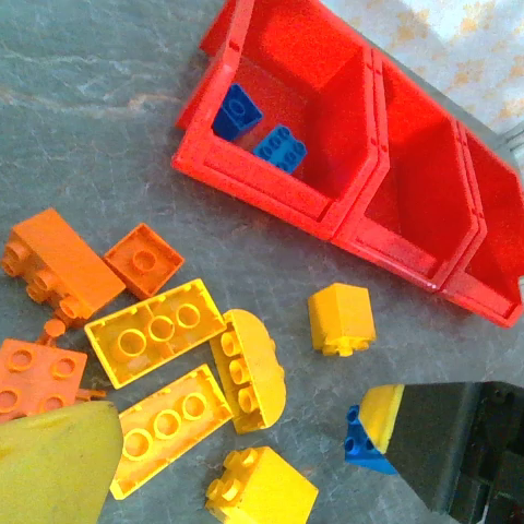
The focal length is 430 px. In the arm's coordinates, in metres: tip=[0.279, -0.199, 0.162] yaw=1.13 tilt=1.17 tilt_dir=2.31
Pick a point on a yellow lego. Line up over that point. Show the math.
Yellow lego: at (260, 490)
Where the gripper would land: (104, 477)
Gap right in the picture ≈ 0.062 m
Gap up in the picture ≈ -0.003 m
Picture right, in the arm's axes = (cos(yaw), sin(yaw)) = (cos(1.13), sin(1.13)) = (0.427, 0.904)
Picture up, in the arm's axes = (-sin(yaw), cos(yaw)) = (-0.904, 0.427)
Move = gap right * picture right + gap up * picture up = 0.062 * (0.427, 0.904) + (-0.003) * (-0.904, 0.427) = (0.029, 0.055) m
New position = tip + move = (0.279, -0.199) + (0.029, 0.055) = (0.308, -0.144) m
Distance to move = sqrt(0.029^2 + 0.055^2) = 0.062 m
Lined up already (within 0.02 m)? 0.062 >= 0.02, so no
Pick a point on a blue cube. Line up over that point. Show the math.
Blue cube: at (362, 453)
Where the gripper would land: (104, 477)
Gap right in the picture ≈ 0.133 m
Gap up in the picture ≈ 0.021 m
Picture right, in the arm's axes = (cos(yaw), sin(yaw)) = (cos(1.13), sin(1.13)) = (0.427, 0.904)
Picture up, in the arm's axes = (-sin(yaw), cos(yaw)) = (-0.904, 0.427)
Move = gap right * picture right + gap up * picture up = 0.133 * (0.427, 0.904) + 0.021 * (-0.904, 0.427) = (0.038, 0.129) m
New position = tip + move = (0.279, -0.199) + (0.038, 0.129) = (0.317, -0.070) m
Distance to move = sqrt(0.038^2 + 0.129^2) = 0.134 m
Lined up already (within 0.02 m)? 0.134 >= 0.02, so no
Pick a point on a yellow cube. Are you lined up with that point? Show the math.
Yellow cube: at (343, 330)
Where the gripper would land: (104, 477)
Gap right in the picture ≈ 0.115 m
Gap up in the picture ≈ 0.093 m
Picture right, in the arm's axes = (cos(yaw), sin(yaw)) = (cos(1.13), sin(1.13)) = (0.427, 0.904)
Picture up, in the arm's axes = (-sin(yaw), cos(yaw)) = (-0.904, 0.427)
Move = gap right * picture right + gap up * picture up = 0.115 * (0.427, 0.904) + 0.093 * (-0.904, 0.427) = (-0.035, 0.144) m
New position = tip + move = (0.279, -0.199) + (-0.035, 0.144) = (0.244, -0.055) m
Distance to move = sqrt((-0.035)^2 + 0.144^2) = 0.148 m
Lined up (within 0.02 m)? 0.148 >= 0.02, so no
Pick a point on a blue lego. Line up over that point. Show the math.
Blue lego: at (280, 147)
Where the gripper would land: (104, 477)
Gap right in the picture ≈ 0.058 m
Gap up in the picture ≈ 0.224 m
Picture right, in the arm's axes = (cos(yaw), sin(yaw)) = (cos(1.13), sin(1.13)) = (0.427, 0.904)
Picture up, in the arm's axes = (-sin(yaw), cos(yaw)) = (-0.904, 0.427)
Move = gap right * picture right + gap up * picture up = 0.058 * (0.427, 0.904) + 0.224 * (-0.904, 0.427) = (-0.178, 0.148) m
New position = tip + move = (0.279, -0.199) + (-0.178, 0.148) = (0.101, -0.051) m
Distance to move = sqrt((-0.178)^2 + 0.148^2) = 0.231 m
Lined up already (within 0.02 m)? 0.231 >= 0.02, so no
